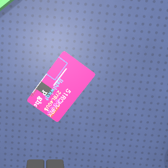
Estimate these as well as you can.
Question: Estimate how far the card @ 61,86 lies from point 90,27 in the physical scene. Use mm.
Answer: 86

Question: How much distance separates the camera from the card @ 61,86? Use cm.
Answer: 28.5

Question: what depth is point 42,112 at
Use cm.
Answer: 29.0

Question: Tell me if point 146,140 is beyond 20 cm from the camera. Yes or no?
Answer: yes

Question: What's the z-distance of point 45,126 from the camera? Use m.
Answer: 0.296

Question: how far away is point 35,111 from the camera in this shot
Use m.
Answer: 0.289

